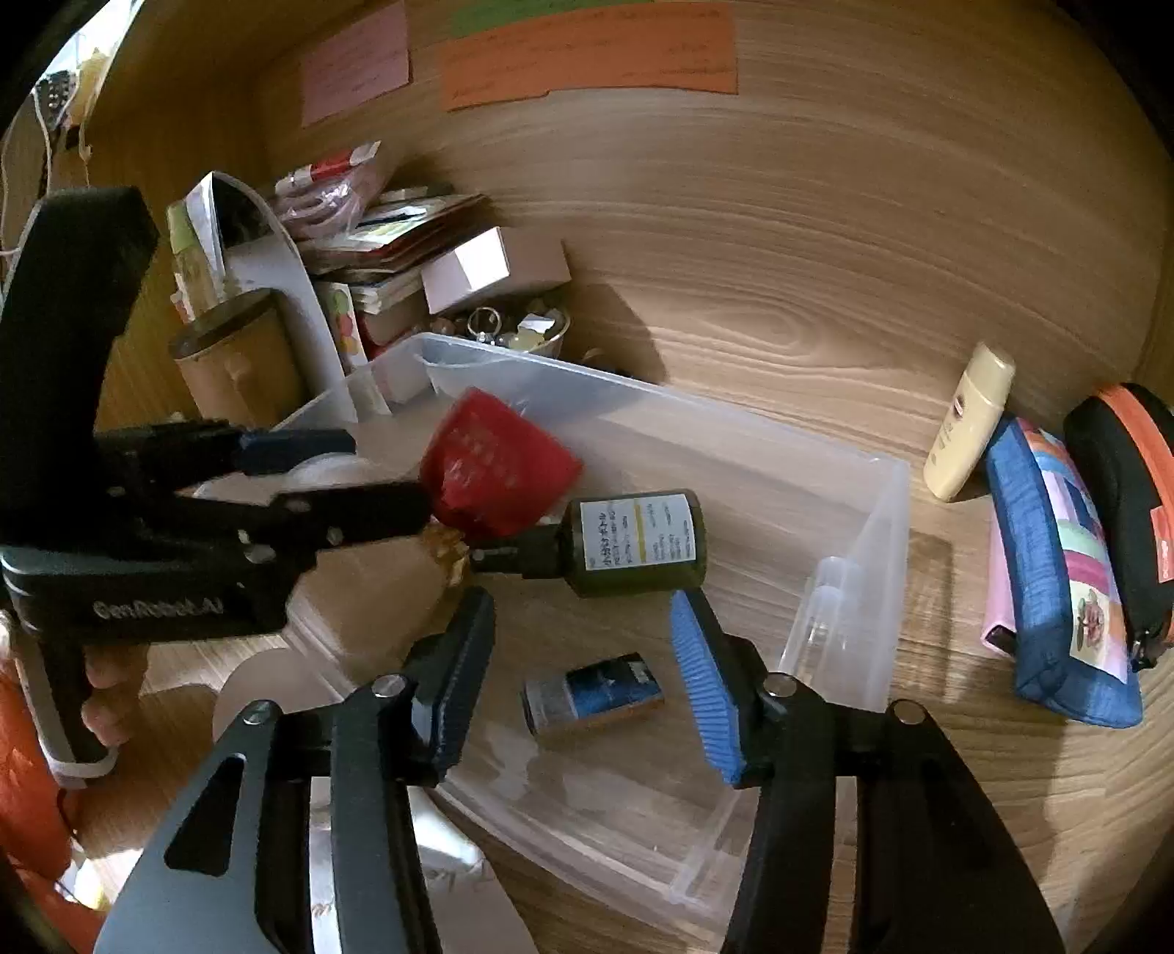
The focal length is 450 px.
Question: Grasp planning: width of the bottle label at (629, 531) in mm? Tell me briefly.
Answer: 26 mm or so.

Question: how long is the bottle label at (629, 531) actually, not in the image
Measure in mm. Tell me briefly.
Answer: 43 mm end to end.

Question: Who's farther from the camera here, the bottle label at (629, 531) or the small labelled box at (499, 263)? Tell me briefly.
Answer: The small labelled box is further away.

